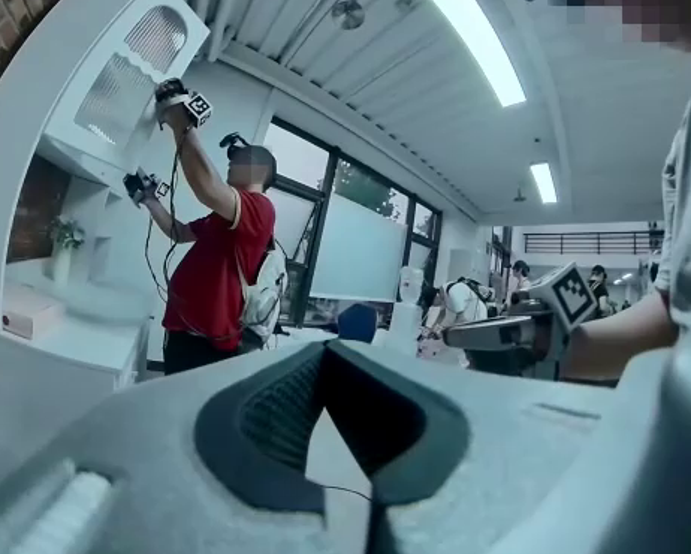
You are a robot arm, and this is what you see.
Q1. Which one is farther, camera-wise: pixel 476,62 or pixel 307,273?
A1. pixel 307,273

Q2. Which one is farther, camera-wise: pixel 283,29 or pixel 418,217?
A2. pixel 418,217

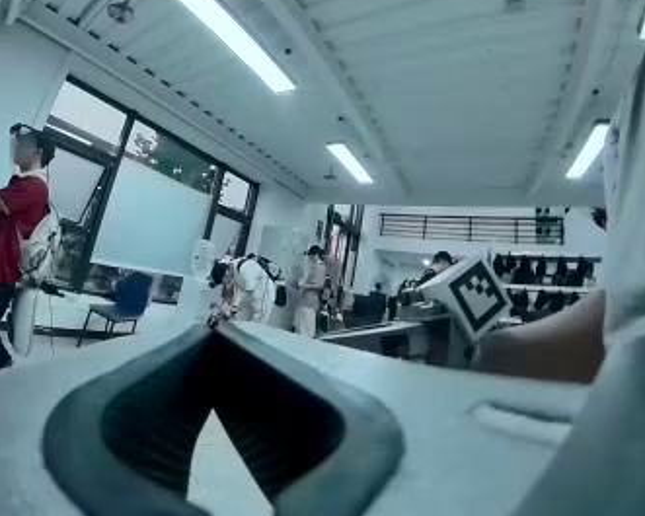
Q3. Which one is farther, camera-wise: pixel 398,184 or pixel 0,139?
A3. pixel 398,184

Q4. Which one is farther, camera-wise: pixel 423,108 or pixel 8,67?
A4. pixel 423,108

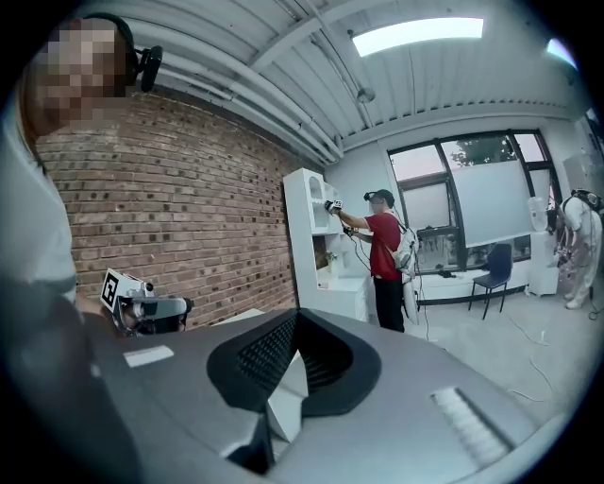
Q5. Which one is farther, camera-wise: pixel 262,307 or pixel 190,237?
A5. pixel 262,307

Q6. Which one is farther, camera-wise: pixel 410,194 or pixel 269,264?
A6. pixel 410,194

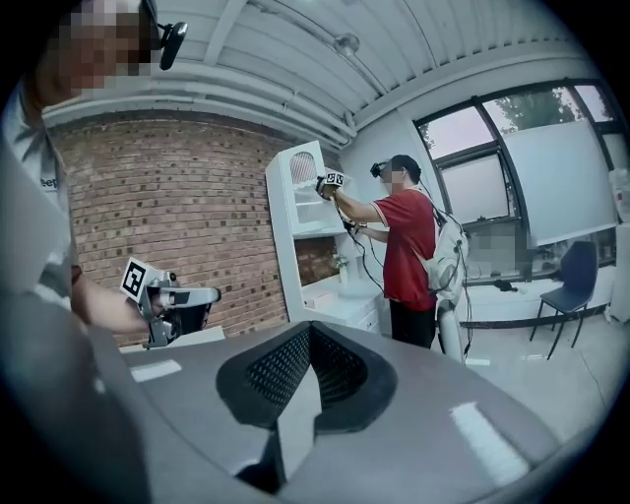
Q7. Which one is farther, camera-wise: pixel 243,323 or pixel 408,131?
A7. pixel 408,131

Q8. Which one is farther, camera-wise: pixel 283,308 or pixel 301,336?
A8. pixel 283,308

